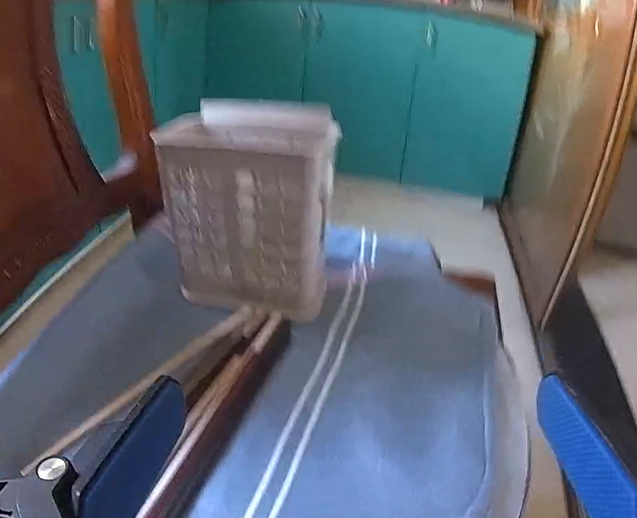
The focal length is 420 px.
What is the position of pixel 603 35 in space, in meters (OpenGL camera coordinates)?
(0.674, 0.550, -0.747)

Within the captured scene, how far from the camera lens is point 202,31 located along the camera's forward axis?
1447 mm

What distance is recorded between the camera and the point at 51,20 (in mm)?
268

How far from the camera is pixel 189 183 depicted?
0.322 m

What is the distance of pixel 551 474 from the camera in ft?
2.125

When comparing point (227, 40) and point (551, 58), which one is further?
point (227, 40)

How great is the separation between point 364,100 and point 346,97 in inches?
2.73

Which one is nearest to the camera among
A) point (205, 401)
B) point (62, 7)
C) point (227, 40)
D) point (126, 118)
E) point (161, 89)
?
point (205, 401)

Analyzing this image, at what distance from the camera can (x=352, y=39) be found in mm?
1404

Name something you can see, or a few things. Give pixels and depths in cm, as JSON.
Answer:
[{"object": "towel", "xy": [370, 430], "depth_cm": 26.5}, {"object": "basket", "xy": [250, 218], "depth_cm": 32.9}, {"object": "chopsticks", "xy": [212, 396], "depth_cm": 28.7}]

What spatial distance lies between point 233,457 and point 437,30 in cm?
150.2

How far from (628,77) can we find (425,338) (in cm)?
77.1

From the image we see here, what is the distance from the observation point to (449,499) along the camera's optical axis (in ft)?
0.705

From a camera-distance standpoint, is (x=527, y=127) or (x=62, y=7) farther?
(x=527, y=127)

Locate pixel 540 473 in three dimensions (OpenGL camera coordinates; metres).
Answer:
(0.414, -0.416, -0.652)

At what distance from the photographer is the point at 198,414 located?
27.2 centimetres

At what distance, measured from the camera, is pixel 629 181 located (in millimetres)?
1240

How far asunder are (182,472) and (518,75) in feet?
5.181
